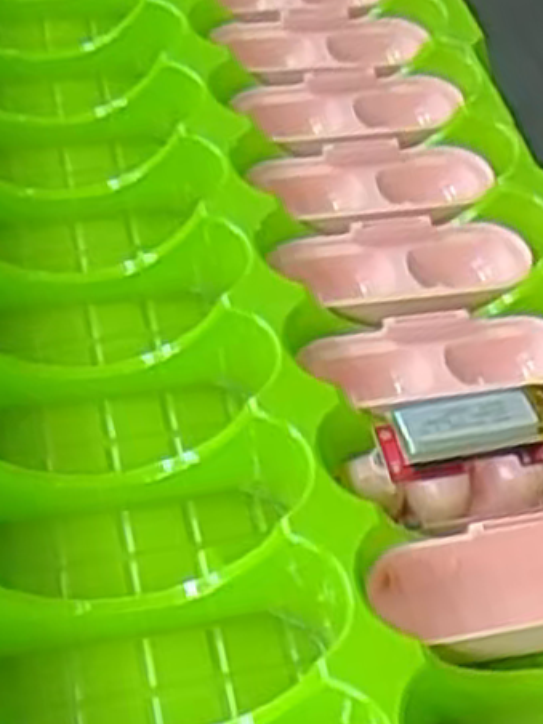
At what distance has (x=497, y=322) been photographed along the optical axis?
0.279 m

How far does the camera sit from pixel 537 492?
25.4 centimetres

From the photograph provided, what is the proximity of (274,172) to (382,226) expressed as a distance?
33 mm

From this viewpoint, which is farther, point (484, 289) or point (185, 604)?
point (484, 289)

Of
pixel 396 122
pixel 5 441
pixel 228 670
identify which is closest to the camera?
pixel 228 670

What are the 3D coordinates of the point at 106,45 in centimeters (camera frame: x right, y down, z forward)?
(-4.5, -8.7, 34.7)

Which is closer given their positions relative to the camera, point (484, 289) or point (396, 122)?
point (484, 289)

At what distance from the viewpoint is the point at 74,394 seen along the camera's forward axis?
274 mm

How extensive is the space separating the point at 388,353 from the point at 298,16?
127 millimetres

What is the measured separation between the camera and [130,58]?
0.349 metres

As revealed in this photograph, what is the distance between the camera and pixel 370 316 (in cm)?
28.0

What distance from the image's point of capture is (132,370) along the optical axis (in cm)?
27.4

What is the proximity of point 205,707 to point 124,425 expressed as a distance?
7.5 cm

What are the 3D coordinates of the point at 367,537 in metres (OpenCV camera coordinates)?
(0.018, 0.033, 0.226)

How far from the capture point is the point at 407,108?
334mm

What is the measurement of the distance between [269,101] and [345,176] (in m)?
0.034

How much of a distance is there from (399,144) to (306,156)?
2.4 centimetres

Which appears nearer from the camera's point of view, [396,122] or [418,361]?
[418,361]

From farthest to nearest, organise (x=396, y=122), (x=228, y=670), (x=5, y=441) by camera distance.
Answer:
(x=396, y=122) → (x=5, y=441) → (x=228, y=670)

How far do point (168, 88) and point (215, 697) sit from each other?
0.167 metres

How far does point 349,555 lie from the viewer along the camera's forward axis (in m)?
0.223

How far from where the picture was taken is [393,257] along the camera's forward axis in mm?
295

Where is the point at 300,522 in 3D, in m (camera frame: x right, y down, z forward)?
(0.005, 0.030, 0.226)
